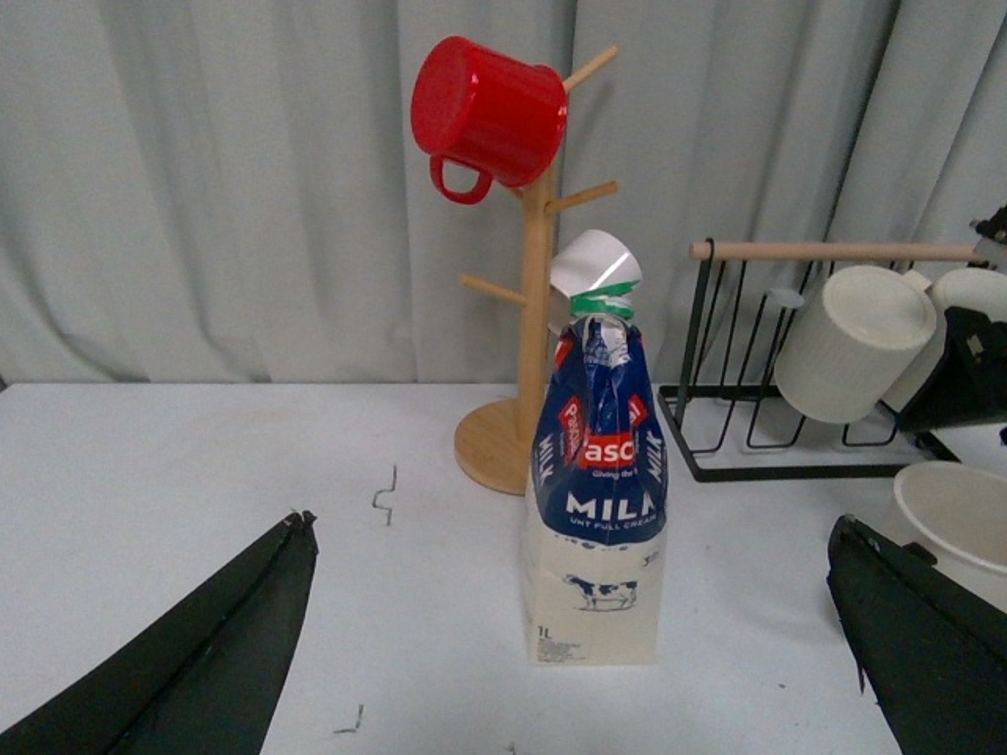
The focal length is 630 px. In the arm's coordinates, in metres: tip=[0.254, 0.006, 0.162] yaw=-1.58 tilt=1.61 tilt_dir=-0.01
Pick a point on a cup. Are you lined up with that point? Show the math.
Cup: pixel (488, 110)
Spot straight below the gripper: below the image
Error right in the image ≈ -0.019 m
Error up in the image ≈ 0.294 m
Image right, in the arm's axes = (cos(yaw), sin(yaw)) = (cos(-1.58), sin(-1.58)) = (-0.009, -1.000)
Image up, in the arm's axes = (-sin(yaw), cos(yaw)) = (1.000, -0.009)
Move = error right × image right + error up × image up = -0.019 × (-0.009, -1.000) + 0.294 × (1.000, -0.009) = (0.294, 0.016) m
New position = tip + move = (0.254, 0.006) + (0.294, 0.016) = (0.548, 0.022) m
Distance to move = √(0.294² + 0.016²) = 0.294 m
Lined up (within 0.02 m)? 0.294 ≥ 0.02, so no
